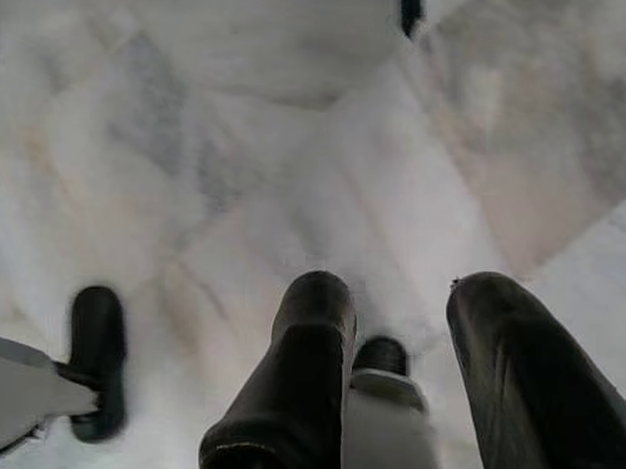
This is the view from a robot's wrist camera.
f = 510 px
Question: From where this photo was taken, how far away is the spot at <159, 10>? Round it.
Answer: I'd estimate 0.68 metres.

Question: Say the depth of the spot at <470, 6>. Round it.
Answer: Depth: 0.64 metres.

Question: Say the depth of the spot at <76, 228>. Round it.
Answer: Roughly 0.67 metres.

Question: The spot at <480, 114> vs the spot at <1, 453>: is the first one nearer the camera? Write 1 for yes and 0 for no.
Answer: 0

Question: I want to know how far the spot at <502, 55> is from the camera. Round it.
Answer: Roughly 0.63 metres.

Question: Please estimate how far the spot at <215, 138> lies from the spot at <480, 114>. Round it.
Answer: Just about 0.33 metres.

